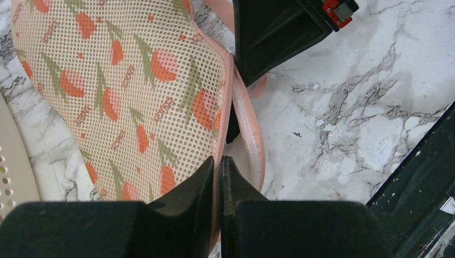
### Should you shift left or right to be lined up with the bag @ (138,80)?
left

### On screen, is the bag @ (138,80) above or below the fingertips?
The bag @ (138,80) appears above the fingertips in the shot.

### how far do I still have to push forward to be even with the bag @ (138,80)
I'd say 6.8 centimeters.

